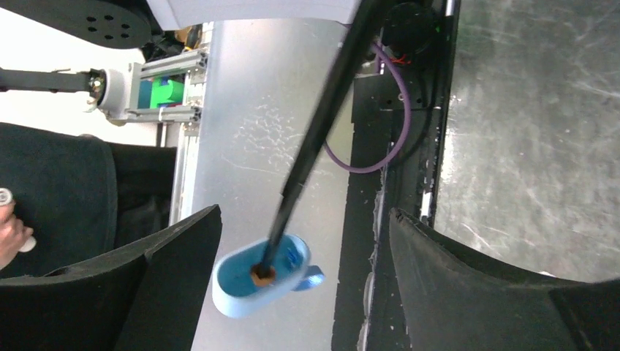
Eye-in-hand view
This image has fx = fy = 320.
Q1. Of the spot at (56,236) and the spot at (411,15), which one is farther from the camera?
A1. spot at (56,236)

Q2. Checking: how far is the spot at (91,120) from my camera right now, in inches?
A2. 38.8

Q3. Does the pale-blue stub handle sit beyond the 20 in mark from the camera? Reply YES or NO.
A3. NO

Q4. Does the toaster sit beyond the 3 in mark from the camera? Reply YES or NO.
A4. not in view

